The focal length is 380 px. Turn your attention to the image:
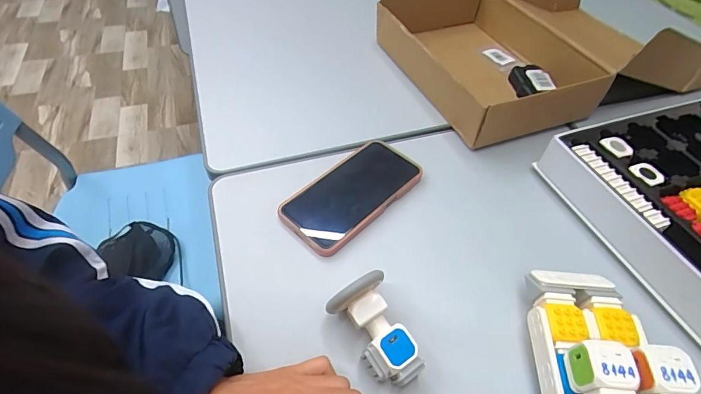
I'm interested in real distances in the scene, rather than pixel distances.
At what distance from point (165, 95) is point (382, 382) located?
1524 mm

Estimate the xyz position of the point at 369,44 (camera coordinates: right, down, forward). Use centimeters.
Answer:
(3.3, -27.0, 67.5)

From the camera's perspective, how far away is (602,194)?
1.320 feet

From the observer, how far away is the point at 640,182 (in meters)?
0.410

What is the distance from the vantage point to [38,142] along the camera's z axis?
0.721 metres

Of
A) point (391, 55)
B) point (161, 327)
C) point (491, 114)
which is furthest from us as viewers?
point (391, 55)

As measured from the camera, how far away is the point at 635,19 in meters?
1.058

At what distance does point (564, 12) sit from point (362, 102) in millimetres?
434

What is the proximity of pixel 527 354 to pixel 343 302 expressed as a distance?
0.558 ft

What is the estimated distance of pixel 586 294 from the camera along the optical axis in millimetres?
333

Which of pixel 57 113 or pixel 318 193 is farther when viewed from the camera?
pixel 57 113

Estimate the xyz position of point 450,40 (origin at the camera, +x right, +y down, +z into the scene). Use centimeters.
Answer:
(18.0, -28.3, 69.1)

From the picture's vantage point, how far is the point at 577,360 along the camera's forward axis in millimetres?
274

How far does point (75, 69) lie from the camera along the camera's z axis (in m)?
1.611

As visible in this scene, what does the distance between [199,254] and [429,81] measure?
512mm

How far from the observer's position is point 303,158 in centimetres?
48.0

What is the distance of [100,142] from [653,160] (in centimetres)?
154.9

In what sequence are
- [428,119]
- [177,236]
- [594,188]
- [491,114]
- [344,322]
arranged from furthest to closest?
[177,236] > [428,119] > [491,114] > [594,188] > [344,322]

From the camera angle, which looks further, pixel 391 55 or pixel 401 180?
pixel 391 55

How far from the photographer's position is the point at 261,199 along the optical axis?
49.1 cm

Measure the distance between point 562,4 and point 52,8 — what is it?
88.71 inches

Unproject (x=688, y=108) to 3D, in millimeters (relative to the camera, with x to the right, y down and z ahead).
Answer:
(440, -115, 497)

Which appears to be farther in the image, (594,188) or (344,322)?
(594,188)
